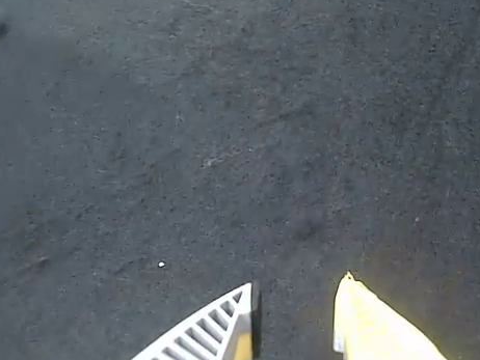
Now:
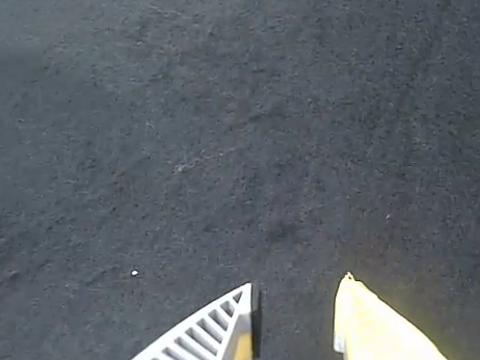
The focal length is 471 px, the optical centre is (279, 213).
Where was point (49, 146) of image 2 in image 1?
[80, 136]
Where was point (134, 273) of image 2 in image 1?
[161, 264]
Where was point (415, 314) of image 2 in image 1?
[441, 319]
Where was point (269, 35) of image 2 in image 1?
[301, 33]
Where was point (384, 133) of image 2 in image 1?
[415, 135]
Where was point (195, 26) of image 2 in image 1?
[228, 21]
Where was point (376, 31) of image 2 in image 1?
[409, 33]
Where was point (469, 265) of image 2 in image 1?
out of view
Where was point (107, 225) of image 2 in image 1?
[135, 216]
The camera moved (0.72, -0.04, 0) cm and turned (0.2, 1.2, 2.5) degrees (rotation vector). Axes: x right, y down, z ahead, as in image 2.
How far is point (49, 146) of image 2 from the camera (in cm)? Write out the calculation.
Match in image 1: (80, 136)
Lens distortion: small
With the camera's turn undone = (80, 136) rotated by (-0.2, -1.2, -2.5) degrees = (65, 146)
Disparity in x = 65 - 49 = 16 px
Pixels from centre = 65 - 279 = -214 px
Depth = (focal length · move right - pixels from centre · move ahead) / disparity = (471 · 0.72 - (-214) · 0) / 16 = (339.12 - 0) / 16 = 339.12 / 16 = 21.2 cm
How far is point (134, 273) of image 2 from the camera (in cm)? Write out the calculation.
Match in image 1: (161, 264)
Lens distortion: small
With the camera's turn undone = (161, 264) rotated by (-0.2, -1.2, -2.5) degrees = (153, 271)
Disparity in x = 153 - 134 = 19 px
Pixels from centre = 153 - 279 = -126 px
Depth = (focal length · move right - pixels from centre · move ahead) / disparity = (471 · 0.72 - (-126) · 0) / 19 = (339.12 - 0) / 19 = 339.12 / 19 = 17.8 cm
